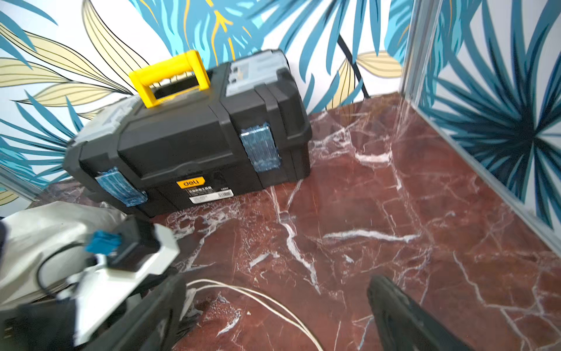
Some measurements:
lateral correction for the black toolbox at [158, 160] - left
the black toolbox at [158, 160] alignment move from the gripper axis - 194 mm to the left, then 39 mm down
